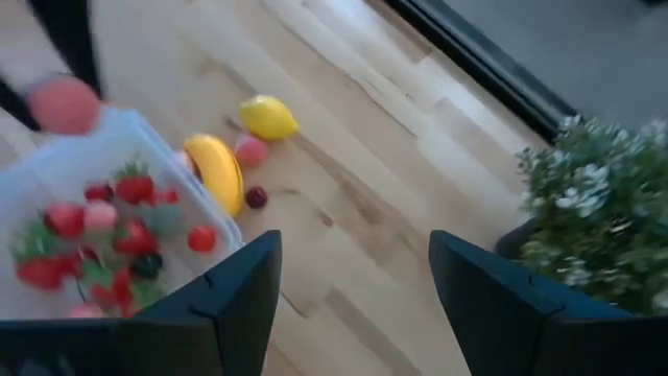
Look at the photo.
The estimated depth of the dark cherry seen at (256, 196) from the camera is 0.330 metres.
Looking through the camera, the yellow lemon seen at (269, 118) is about 0.342 metres away.
From the yellow lemon seen at (269, 118) to the dark cherry seen at (256, 196) it is 0.080 metres.
As far as I can tell, the spot at pixel (73, 78) is 0.176 metres from the camera.
Taking depth into account, the spot at pixel (54, 114) and the spot at pixel (263, 102) are 0.195 metres apart.
